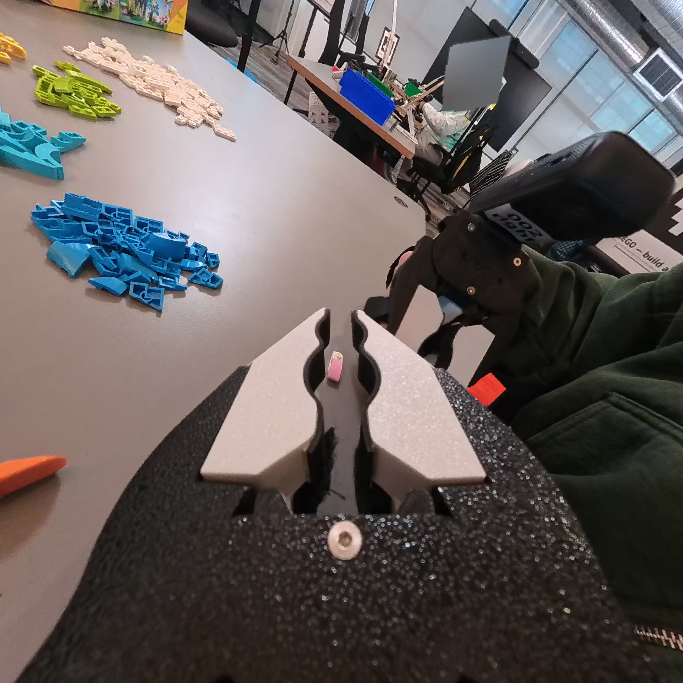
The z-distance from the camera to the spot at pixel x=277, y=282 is 9.2 in.
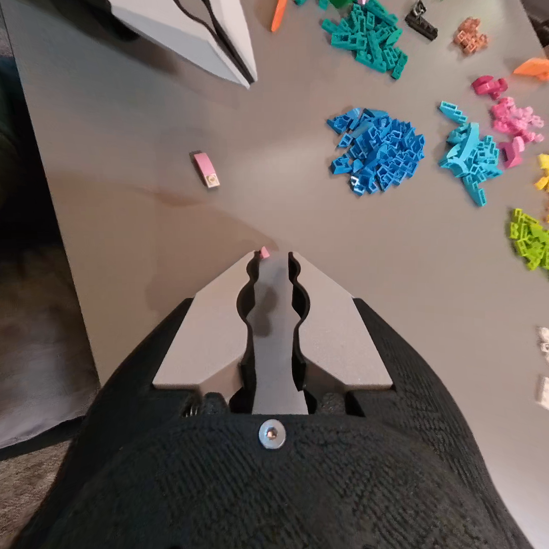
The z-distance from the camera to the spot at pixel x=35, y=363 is 7.6 in.
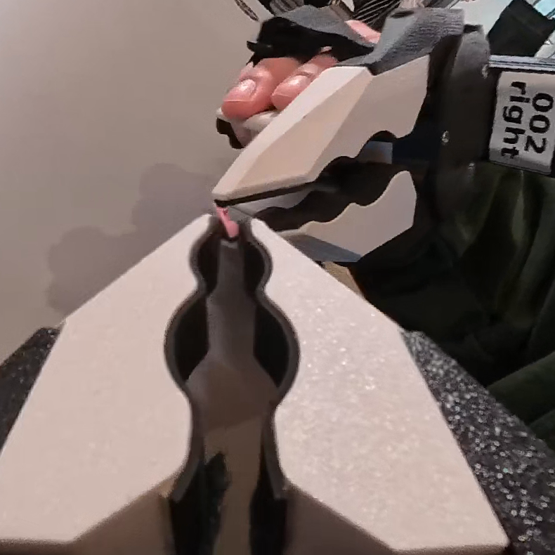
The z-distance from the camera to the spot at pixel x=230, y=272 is 10.3 in.
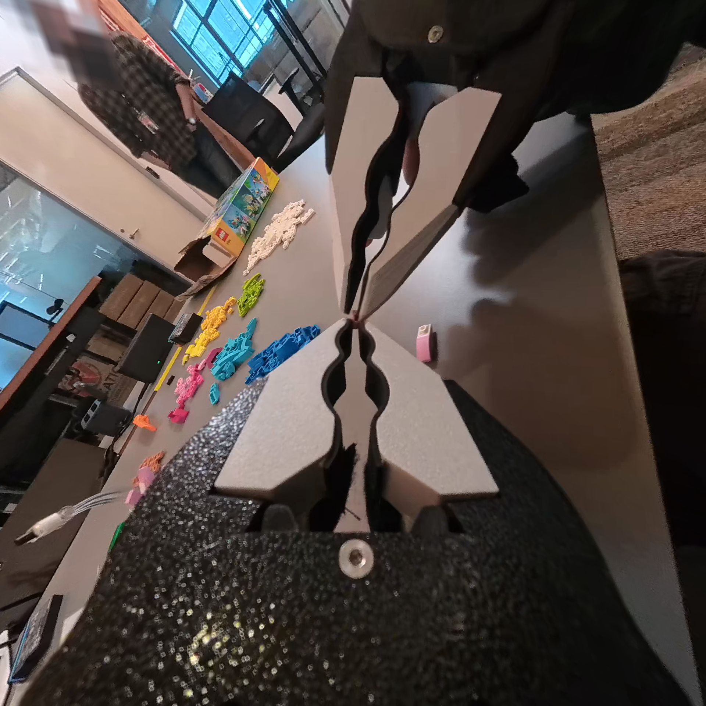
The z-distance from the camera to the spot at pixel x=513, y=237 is 6.9 in.
